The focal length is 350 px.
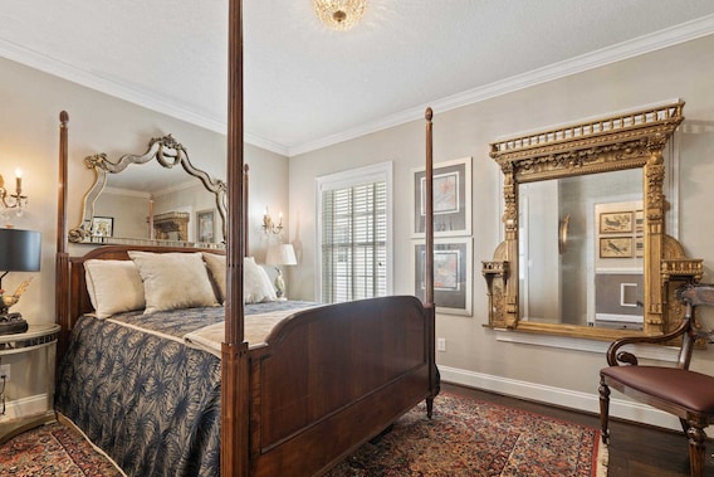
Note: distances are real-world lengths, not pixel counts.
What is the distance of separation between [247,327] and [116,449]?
964 millimetres

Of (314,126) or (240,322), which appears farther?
(314,126)

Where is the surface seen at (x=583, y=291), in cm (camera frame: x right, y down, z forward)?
(173, 41, 273)

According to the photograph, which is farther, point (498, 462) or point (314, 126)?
point (314, 126)

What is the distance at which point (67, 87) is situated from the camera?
8.76 feet

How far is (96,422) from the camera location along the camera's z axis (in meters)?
1.95

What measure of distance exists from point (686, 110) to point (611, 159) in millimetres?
478

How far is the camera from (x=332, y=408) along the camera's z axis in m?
1.65

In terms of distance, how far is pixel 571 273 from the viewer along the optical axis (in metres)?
2.79

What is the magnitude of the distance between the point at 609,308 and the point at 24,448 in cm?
395

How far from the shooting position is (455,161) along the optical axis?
3329 mm

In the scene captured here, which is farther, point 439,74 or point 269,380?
point 439,74

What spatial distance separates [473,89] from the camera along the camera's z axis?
10.6 feet

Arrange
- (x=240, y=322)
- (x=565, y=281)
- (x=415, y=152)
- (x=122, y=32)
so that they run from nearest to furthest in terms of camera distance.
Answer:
(x=240, y=322), (x=122, y=32), (x=565, y=281), (x=415, y=152)

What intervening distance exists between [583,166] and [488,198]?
2.36 ft

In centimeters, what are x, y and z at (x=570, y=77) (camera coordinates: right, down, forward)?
(166, -126, 285)

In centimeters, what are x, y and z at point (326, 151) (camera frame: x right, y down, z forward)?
(-39, -106, 432)

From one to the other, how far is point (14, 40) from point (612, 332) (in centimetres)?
467

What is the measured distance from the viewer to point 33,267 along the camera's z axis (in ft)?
6.91

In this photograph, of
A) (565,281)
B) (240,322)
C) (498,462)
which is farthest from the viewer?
(565,281)

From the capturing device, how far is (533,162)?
2896 mm

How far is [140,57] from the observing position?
261 centimetres

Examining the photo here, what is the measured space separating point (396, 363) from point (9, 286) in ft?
8.91
